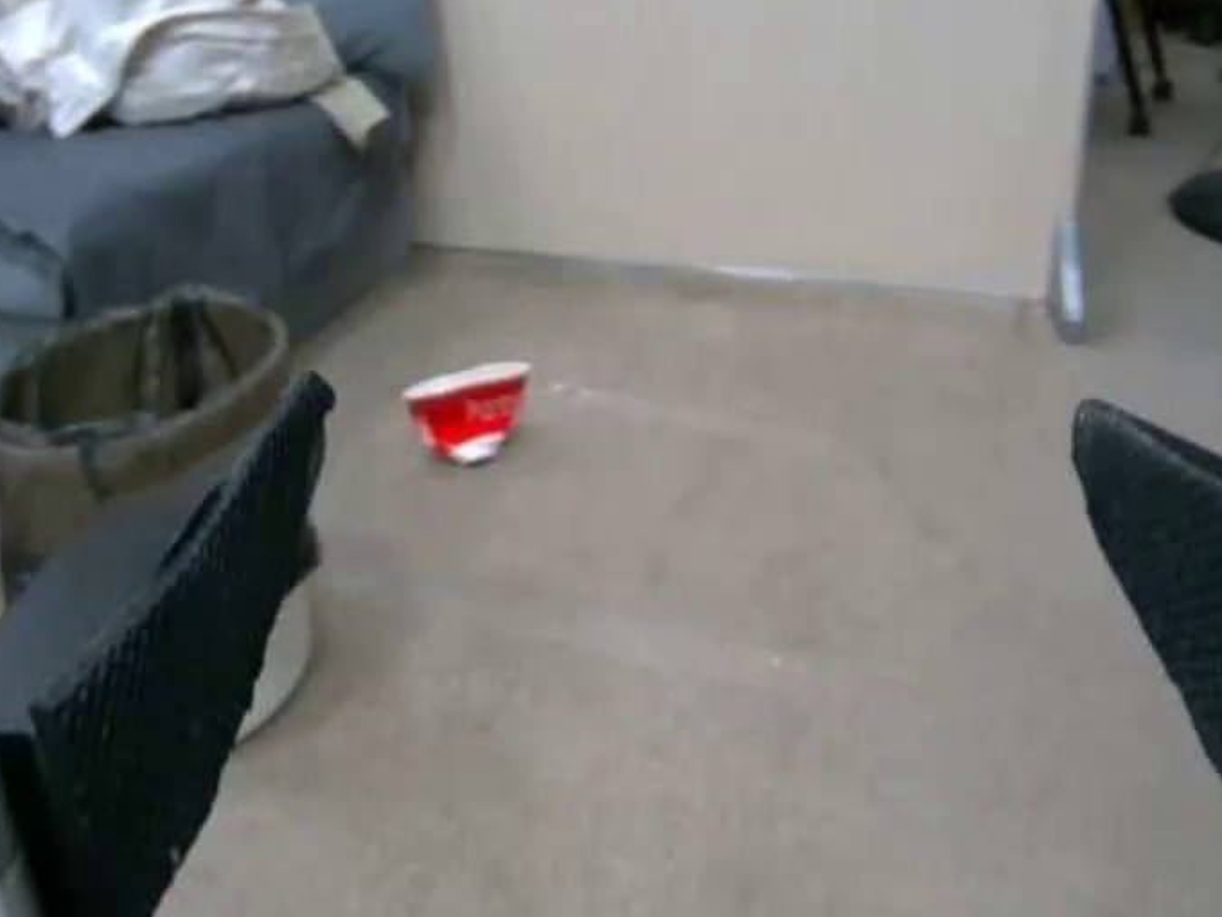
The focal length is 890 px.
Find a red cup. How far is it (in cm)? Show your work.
Pixel: (468, 412)
Endpoints: (420, 429), (524, 403)
Size in pixels = √((524 − 420)² + (429 − 403)²) = 107 px
Real size ≈ 13.5 cm
Depth = focal length × real size / size in pixels = 890 × 13.5 / 107 = 112.3 cm
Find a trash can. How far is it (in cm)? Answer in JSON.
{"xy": [141, 445], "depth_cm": 64.4}
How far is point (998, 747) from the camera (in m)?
0.750
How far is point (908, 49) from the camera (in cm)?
140.0
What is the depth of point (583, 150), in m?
1.600
